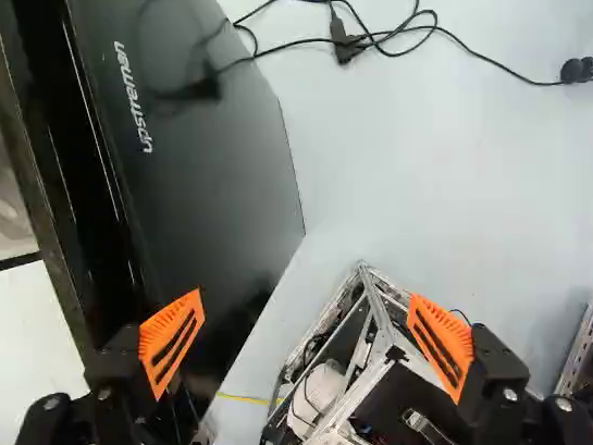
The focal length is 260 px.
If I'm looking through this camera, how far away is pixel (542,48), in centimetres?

78.1 cm.

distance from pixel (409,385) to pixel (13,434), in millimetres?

2024 mm.

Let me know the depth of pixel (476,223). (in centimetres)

86.1 cm.

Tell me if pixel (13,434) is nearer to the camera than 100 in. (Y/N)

Y.

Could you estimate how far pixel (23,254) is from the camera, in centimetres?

37.1 cm.

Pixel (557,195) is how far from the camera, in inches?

32.3 in.

